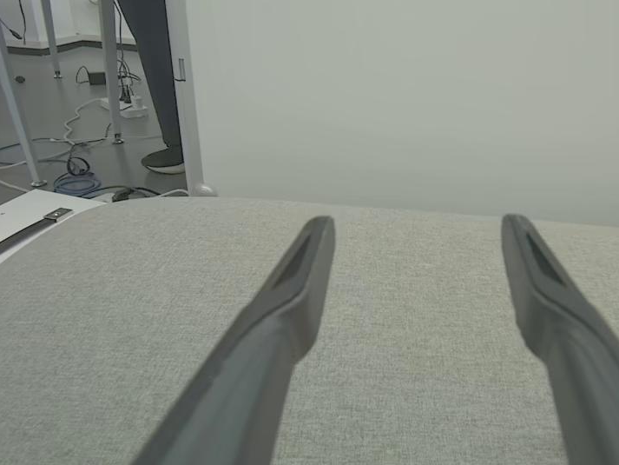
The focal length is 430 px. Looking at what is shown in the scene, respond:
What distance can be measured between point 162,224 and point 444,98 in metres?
0.432

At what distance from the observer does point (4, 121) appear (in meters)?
1.865

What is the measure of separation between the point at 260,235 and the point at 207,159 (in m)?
0.387

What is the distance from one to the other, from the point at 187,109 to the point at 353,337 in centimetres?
55.1

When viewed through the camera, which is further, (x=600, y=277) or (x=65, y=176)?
(x=65, y=176)

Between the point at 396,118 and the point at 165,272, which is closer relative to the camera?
the point at 165,272

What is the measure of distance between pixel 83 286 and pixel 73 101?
2041 mm

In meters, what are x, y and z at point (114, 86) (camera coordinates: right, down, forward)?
(-0.649, -0.497, 1.542)

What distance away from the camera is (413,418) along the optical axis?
25.1 cm

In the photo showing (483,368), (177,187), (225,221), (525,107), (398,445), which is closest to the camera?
(398,445)

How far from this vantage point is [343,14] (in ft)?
1.931

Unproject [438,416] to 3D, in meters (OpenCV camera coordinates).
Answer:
(0.077, 0.111, 0.250)

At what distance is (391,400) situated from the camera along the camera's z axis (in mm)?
263

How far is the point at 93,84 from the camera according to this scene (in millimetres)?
2342

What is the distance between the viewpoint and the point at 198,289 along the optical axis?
1.186 ft

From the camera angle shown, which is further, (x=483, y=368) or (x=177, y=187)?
(x=177, y=187)

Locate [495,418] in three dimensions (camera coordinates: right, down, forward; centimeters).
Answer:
(11.1, 11.3, 24.5)

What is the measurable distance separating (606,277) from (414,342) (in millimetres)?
208

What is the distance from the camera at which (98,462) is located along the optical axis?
250 mm

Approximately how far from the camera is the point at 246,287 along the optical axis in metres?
0.360

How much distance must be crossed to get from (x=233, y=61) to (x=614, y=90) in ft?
1.935

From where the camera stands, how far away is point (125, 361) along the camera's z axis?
0.306 m

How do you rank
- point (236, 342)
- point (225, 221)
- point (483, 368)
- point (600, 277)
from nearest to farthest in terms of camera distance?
point (236, 342) < point (483, 368) < point (600, 277) < point (225, 221)
